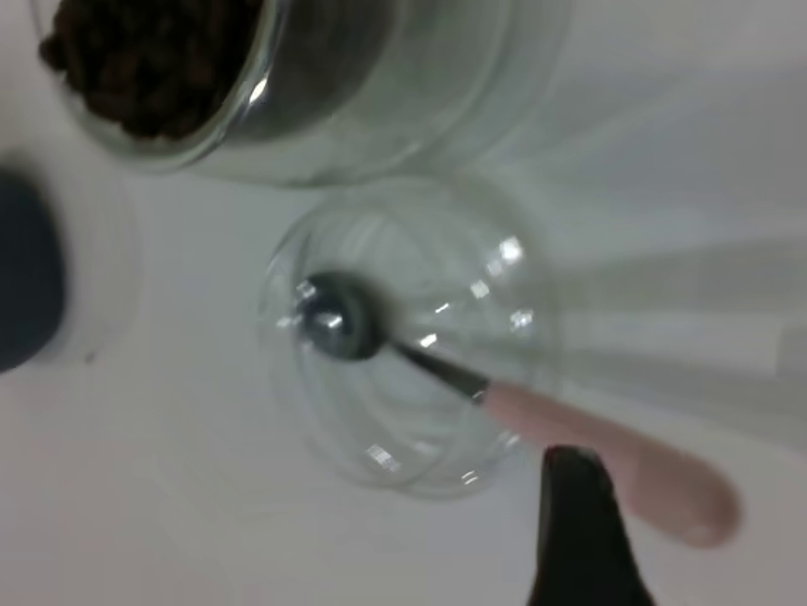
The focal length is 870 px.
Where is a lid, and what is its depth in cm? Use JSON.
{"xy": [459, 277], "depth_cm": 22.5}
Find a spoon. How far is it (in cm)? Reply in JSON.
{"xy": [665, 485], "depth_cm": 14.0}
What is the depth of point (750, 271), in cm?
17.8
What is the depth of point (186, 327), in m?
0.306
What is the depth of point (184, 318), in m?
0.306
